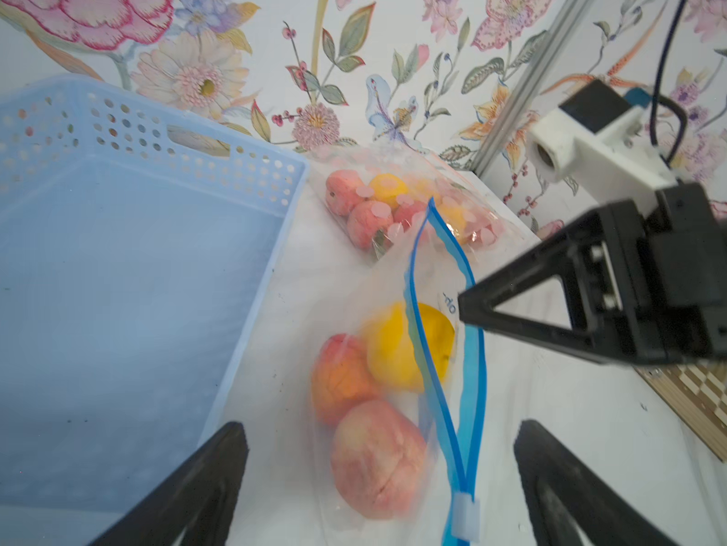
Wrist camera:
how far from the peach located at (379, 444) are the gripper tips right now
about 4.0 in
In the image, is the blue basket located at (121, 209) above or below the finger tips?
above
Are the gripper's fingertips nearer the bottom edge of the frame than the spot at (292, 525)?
no
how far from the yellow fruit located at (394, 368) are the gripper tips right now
about 4.6 in
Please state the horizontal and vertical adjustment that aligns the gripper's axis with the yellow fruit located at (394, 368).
right 0.3 in; down 2.6 in
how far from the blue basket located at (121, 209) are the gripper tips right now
about 14.6 in
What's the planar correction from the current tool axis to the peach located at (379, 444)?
left 0.1 in; down 3.3 in
